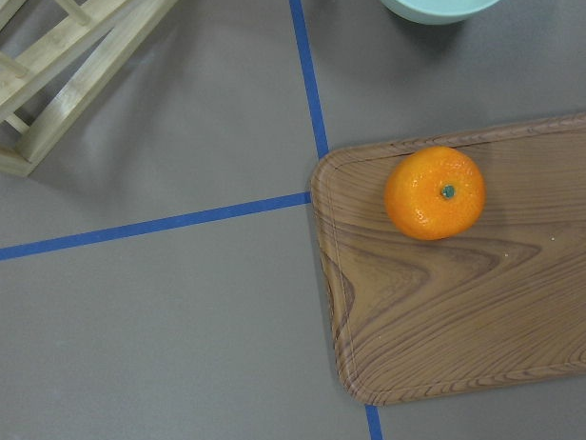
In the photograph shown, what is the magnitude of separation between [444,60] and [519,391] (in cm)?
29.1

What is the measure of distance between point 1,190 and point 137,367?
191 mm

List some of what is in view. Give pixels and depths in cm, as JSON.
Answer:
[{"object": "orange", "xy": [435, 191], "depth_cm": 31.9}]

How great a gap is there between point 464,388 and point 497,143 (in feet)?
0.674

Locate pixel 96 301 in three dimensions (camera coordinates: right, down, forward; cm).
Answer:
(-16.7, 6.9, 37.6)

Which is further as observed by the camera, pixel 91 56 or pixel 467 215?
pixel 91 56

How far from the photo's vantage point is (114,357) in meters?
0.375

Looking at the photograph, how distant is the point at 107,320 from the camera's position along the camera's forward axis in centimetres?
37.5

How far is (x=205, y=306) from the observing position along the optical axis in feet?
1.236

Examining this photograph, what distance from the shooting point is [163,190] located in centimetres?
37.9

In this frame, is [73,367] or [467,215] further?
[73,367]

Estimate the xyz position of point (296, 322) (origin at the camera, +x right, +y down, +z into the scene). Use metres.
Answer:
(0.003, 0.087, 0.377)

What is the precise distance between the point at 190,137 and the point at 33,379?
0.246 m

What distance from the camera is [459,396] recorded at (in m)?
0.375

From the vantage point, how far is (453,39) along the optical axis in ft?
1.263

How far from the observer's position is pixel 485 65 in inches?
15.14

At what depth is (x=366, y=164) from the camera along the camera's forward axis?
14.60 inches
